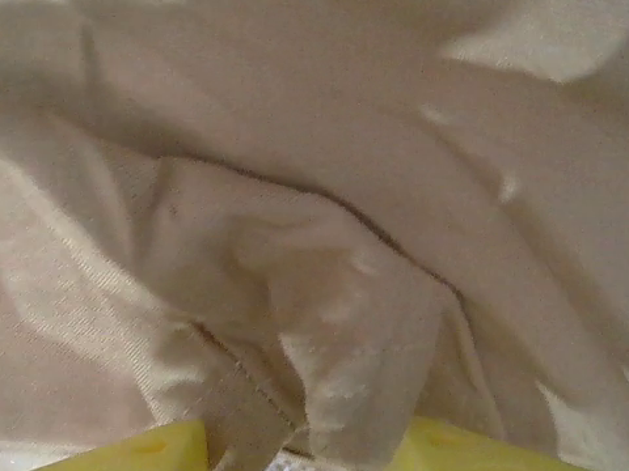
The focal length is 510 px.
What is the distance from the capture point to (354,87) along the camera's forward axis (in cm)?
8.3

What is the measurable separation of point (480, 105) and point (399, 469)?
0.197 feet

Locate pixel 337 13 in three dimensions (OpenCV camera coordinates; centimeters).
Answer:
(0.3, -3.3, 7.8)

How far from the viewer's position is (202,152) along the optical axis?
8.4 cm

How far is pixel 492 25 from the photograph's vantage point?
0.255 ft

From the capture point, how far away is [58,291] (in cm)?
9.5

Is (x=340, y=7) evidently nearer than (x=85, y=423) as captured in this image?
Yes

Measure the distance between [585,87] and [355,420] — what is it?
0.207 feet

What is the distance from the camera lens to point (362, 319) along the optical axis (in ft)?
0.27

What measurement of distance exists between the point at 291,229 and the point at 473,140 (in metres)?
0.03

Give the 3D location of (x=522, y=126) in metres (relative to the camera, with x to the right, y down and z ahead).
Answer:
(0.033, -0.018, 0.084)

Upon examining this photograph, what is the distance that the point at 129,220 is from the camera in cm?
7.8

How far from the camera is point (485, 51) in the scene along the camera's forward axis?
0.263 ft

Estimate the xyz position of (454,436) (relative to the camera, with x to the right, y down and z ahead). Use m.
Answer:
(0.022, 0.032, 0.081)

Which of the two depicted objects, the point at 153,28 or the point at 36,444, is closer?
the point at 153,28

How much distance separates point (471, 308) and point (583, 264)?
21mm

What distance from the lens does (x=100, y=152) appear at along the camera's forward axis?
3.05 inches

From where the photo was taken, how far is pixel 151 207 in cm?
8.0

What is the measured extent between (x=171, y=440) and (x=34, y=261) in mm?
44

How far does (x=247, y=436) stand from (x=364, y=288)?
0.03 m
